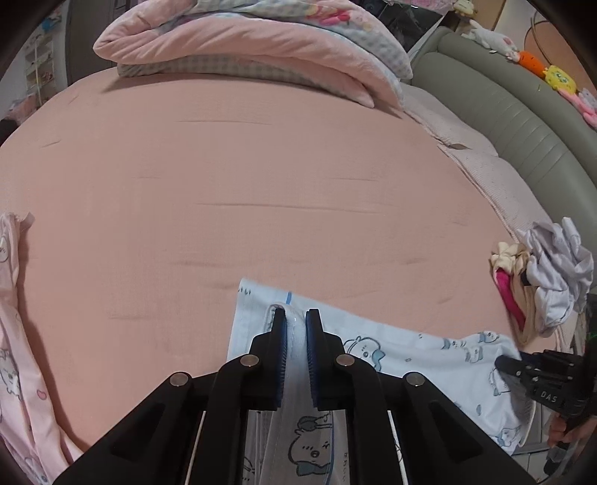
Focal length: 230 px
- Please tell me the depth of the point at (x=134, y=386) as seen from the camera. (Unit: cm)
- Roughly 11.0 centimetres.
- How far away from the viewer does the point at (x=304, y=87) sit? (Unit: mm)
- Depth: 520 millimetres.
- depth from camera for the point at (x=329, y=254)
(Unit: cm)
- Somewhere near 21.6 centimetres.
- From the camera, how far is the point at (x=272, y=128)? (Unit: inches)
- I'd say 13.0 inches.
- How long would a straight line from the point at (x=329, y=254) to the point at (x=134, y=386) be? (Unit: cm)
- 20.3 centimetres
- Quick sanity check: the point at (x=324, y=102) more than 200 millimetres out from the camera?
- yes
